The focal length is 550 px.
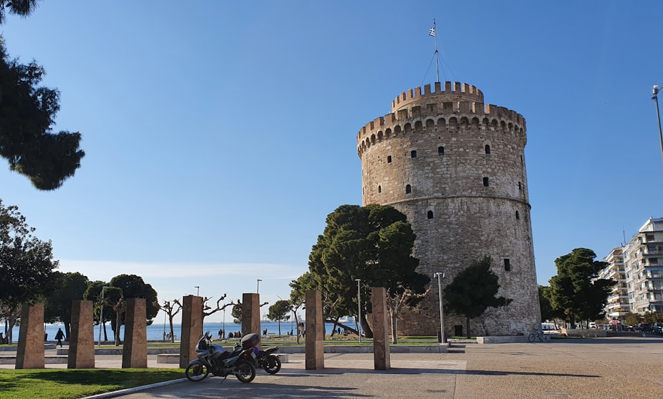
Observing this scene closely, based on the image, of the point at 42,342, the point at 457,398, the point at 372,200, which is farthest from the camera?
the point at 372,200

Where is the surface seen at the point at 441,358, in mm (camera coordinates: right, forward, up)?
(3594, 18031, -5212)

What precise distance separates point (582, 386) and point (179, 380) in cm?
841

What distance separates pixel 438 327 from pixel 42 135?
28555mm

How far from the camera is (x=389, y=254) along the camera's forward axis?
116ft

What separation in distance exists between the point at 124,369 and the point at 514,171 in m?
32.0

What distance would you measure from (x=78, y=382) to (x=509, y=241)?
32.0m

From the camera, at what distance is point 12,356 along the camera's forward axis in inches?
925

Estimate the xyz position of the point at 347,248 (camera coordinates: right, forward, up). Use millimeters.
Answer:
(1042, 35312, -3147)

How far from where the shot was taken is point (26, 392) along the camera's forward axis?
10203 millimetres

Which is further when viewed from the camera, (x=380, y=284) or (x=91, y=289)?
(x=91, y=289)

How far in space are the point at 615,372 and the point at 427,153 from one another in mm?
27165

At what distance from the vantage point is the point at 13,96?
45.3 ft

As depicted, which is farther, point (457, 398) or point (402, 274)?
point (402, 274)

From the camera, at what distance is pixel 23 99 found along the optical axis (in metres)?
14.2

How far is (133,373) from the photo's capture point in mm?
13594

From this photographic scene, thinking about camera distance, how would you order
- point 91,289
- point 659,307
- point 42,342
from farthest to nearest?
1. point 659,307
2. point 91,289
3. point 42,342

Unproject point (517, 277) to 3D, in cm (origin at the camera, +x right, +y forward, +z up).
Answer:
(1288, 3812, -537)

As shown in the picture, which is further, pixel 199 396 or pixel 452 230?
pixel 452 230

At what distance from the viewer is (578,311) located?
4575 centimetres

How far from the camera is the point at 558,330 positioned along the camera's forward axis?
57.9 m

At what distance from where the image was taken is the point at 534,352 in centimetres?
2128

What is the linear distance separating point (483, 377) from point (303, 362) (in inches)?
289
